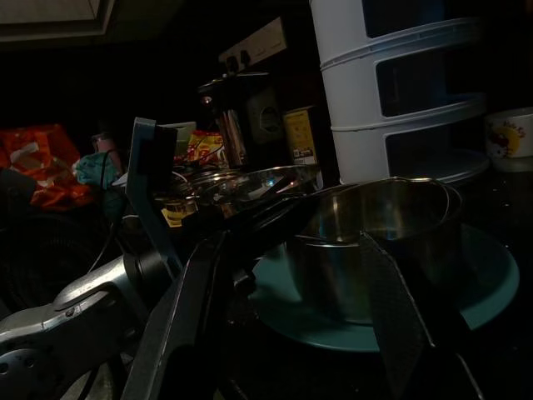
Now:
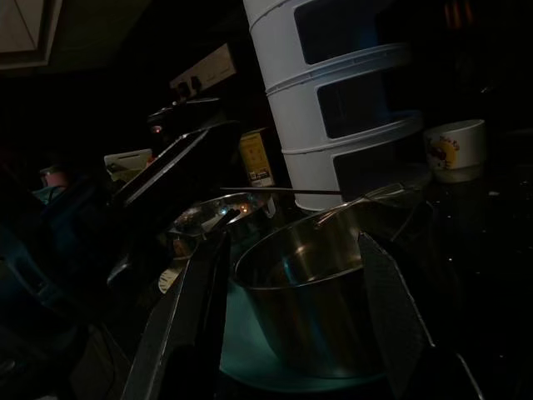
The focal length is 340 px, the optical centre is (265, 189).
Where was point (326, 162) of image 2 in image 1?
[378, 140]
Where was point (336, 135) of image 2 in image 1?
[390, 113]
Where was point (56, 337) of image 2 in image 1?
moved
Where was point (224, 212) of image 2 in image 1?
[271, 183]
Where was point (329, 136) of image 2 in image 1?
[384, 114]
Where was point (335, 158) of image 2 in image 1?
[387, 138]
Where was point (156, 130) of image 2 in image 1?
[206, 101]
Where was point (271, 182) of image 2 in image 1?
[314, 162]
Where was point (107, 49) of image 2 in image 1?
[161, 20]
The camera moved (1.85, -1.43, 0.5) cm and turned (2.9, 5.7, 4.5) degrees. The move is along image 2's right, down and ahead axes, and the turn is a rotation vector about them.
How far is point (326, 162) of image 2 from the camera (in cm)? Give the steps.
Match in image 1: (378, 140)
Lens distortion: small
Corrected for the turn = (378, 140) rotated by (-2.9, -5.7, -4.5) degrees = (338, 151)
Disparity in x = 338 - 326 = 12 px
Pixels from centre = 338 - 265 = 73 px
Depth = (focal length * move right - pixels from centre * move ahead) / disparity = (340 * 1.85 - 73 * 0.5) / 12 = (629 - 36.5) / 12 = 592.5 / 12 = 49.4 cm
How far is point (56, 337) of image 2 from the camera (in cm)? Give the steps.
Match in image 1: it moved, so can't triangulate
Estimated depth ~ 15.5 cm
